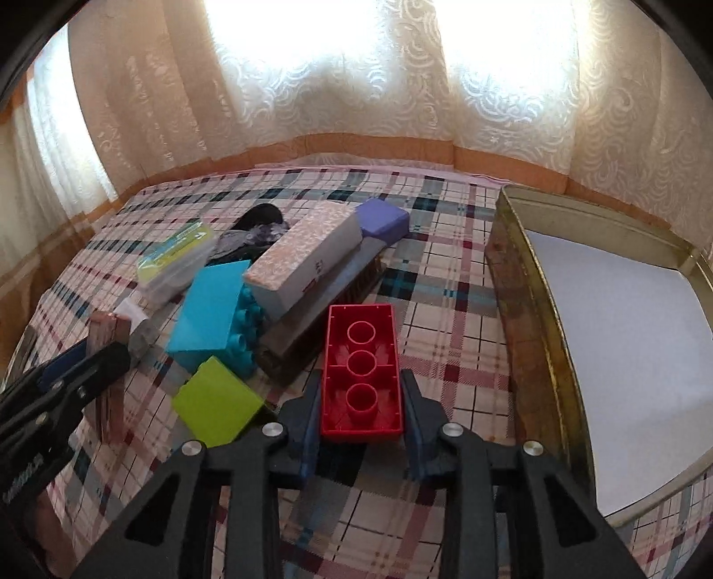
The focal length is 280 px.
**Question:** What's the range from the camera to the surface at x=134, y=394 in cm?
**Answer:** Somewhere near 13.0 cm.

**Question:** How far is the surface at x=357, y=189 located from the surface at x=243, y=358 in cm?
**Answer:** Somewhere around 20.6 cm.

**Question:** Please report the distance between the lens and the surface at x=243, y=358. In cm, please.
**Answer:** 12.7 cm.

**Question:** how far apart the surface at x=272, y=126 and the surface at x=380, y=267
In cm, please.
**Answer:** Best guess: 27.9 cm.

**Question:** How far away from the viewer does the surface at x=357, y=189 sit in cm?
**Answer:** About 26.2 cm.

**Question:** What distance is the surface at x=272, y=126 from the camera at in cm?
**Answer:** About 29.4 cm.

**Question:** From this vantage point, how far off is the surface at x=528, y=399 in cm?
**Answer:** Approximately 9.8 cm.

